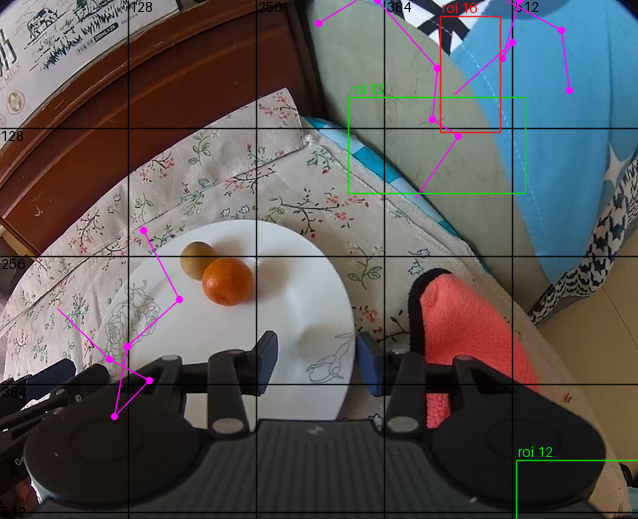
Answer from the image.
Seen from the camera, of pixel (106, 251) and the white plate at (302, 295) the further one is pixel (106, 251).
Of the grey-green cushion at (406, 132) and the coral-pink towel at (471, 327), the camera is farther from the grey-green cushion.
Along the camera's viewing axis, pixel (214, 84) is 25.3 centimeters out.
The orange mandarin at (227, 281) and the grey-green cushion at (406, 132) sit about 17.1 centimeters from each other.
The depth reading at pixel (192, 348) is 18.5 centimeters.
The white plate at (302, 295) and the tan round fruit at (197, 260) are 8.3 centimeters apart.
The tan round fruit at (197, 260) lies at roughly 20.5 centimeters from the camera.
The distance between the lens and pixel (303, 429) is 5.6 centimeters.
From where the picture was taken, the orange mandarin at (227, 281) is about 17.9 centimeters away.
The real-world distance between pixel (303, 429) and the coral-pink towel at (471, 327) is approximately 11.1 centimeters.
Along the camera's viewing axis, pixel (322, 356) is 16.1 centimeters out.
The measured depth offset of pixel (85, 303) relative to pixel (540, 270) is 9.3 centimeters.
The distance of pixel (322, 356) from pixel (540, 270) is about 14.4 centimeters.
